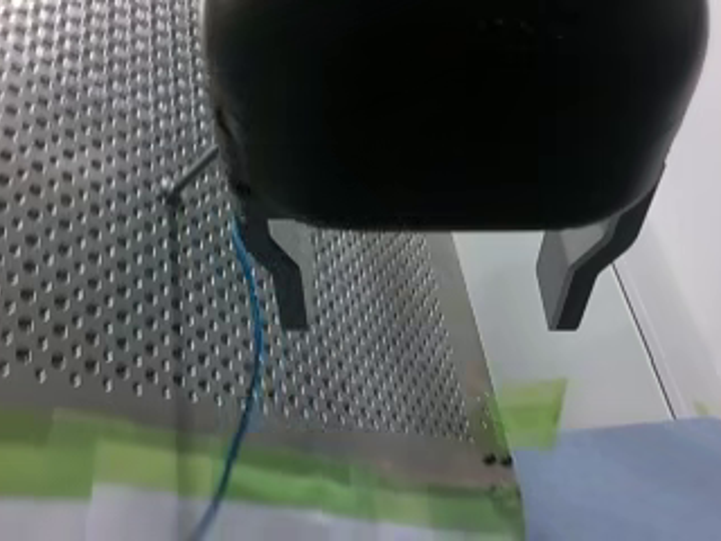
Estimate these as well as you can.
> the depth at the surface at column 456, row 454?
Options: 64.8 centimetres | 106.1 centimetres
64.8 centimetres
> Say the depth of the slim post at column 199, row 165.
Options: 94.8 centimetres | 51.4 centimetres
51.4 centimetres
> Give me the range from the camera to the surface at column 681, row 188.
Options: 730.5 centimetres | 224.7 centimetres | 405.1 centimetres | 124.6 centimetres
124.6 centimetres
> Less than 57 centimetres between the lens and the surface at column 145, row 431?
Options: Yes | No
Yes
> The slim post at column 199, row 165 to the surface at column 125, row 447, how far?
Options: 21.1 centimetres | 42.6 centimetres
21.1 centimetres
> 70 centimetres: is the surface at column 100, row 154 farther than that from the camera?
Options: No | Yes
No
